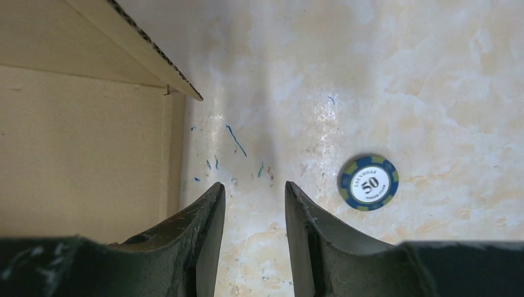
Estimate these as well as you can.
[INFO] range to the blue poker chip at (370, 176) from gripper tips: 8.5 cm
